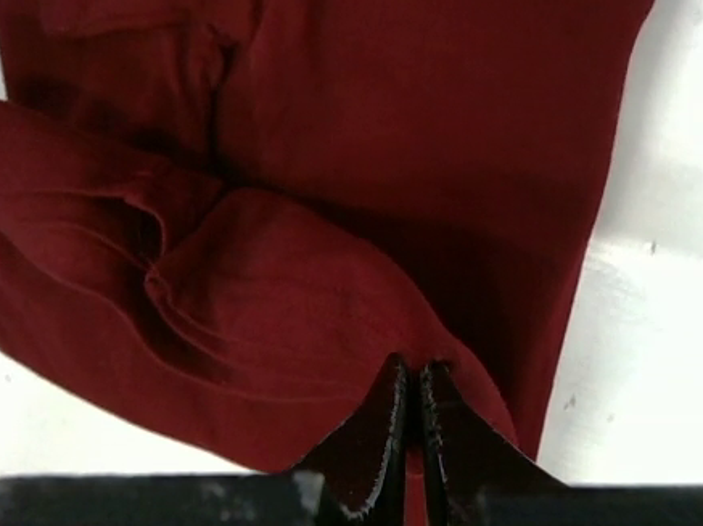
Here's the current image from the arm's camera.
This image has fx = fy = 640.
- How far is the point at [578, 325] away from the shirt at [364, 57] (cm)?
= 10.9
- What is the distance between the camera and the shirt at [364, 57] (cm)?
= 19.2
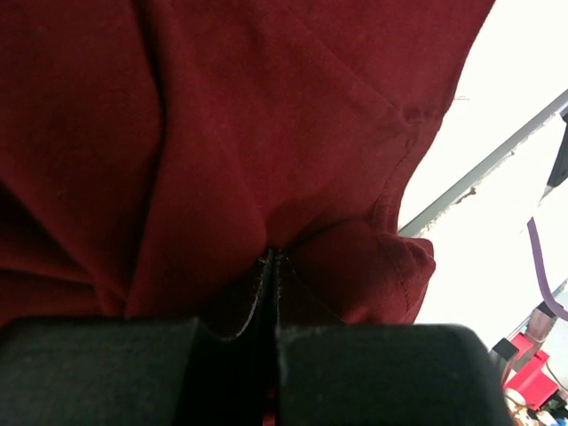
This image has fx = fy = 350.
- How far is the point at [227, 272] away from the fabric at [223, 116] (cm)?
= 4.9
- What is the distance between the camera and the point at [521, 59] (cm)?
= 18.2
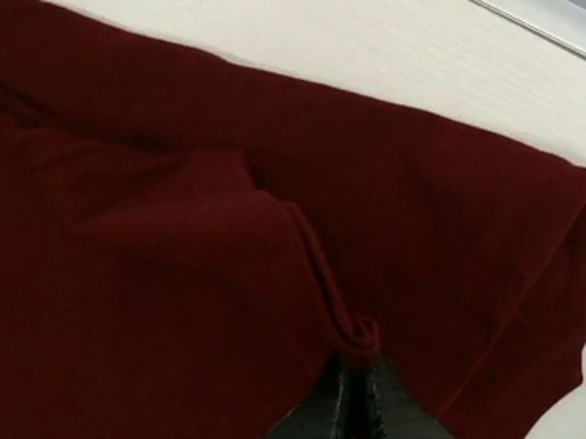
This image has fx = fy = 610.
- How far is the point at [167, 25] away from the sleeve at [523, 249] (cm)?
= 18.2
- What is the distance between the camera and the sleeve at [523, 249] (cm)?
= 23.5
